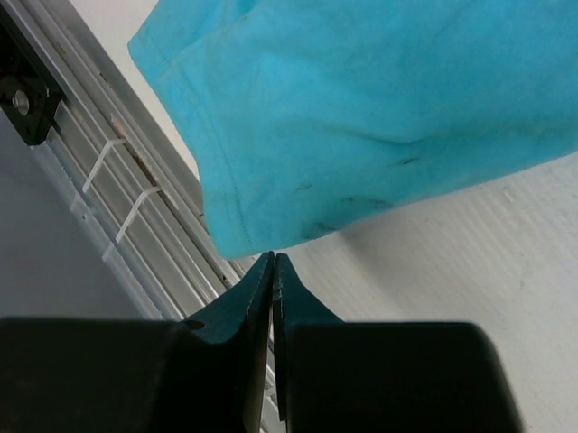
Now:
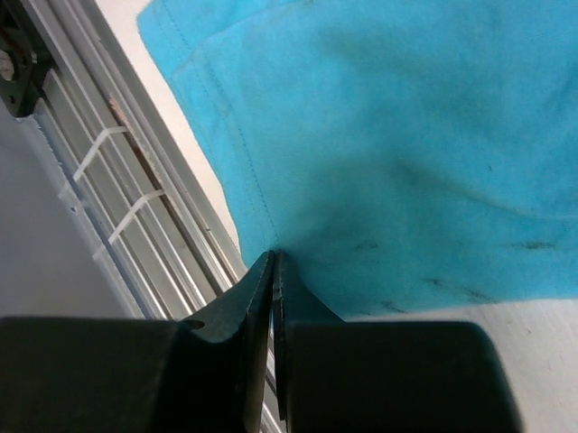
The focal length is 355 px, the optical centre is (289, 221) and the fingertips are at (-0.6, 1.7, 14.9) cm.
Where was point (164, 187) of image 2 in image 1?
[161, 183]
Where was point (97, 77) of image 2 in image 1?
[98, 102]
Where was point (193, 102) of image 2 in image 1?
[172, 99]
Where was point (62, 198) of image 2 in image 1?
[73, 210]
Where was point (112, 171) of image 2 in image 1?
[116, 176]
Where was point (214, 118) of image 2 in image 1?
[189, 110]
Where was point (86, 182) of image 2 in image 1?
[93, 192]
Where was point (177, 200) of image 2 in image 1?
[172, 193]
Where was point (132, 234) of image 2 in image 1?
[136, 228]
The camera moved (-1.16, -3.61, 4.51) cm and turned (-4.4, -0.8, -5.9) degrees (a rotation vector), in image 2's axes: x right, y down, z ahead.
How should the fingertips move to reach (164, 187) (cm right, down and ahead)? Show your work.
In image 1: (161, 183)
Lens distortion: small
Without the rotation = (161, 183) rotated by (4.4, 0.8, 5.9) degrees = (171, 143)
Shift in y = 143 − 187 = -44 px
Pixels from centre = 143 − 221 = -78 px
Depth = (focal length × move down − pixels from centre × move ahead) ÷ shift = (355 × (-3.61) − (-78) × 4.51) ÷ (-44) = (-1281.55 − (-351.78)) ÷ (-44) = -929.77 ÷ (-44) = 21.1 cm
Right of the camera = (x − centre x) × depth ÷ focal length = (164 − 289) × 21.1 ÷ 355 = -7.4 cm
Down from the camera = (y − centre y) × depth ÷ focal length = (187 − 221) × 21.1 ÷ 355 = -2.0 cm
Offset = (right, down, depth) − fingertips = (-7.4, -2.0, 21.1) − (-0.6, 1.7, 14.9) = (-6.8, -3.7, 6.2) cm
Between the fingers? no
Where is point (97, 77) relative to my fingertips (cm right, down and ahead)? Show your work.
In image 1: (98, 102)
Lens distortion: small
Without the rotation = (98, 102) rotated by (4.4, 0.8, 5.9) degrees = (113, 52)
Shift in y = 52 − 77 = -25 px
Pixels from centre = 52 − 221 = -169 px
Depth = (focal length × move down − pixels from centre × move ahead) ÷ shift = (355 × (-3.61) − (-169) × 4.51) ÷ (-25) = (-1281.55 − (-762.19)) ÷ (-25) = -519.36 ÷ (-25) = 20.8 cm
Right of the camera ≈ -11.5 cm
Down from the camera ≈ -8.6 cm
Offset = (right, down, depth) − fingertips = (-11.5, -8.6, 20.8) − (-0.6, 1.7, 14.9) = (-10.9, -10.3, 5.9) cm
Between the fingers? no
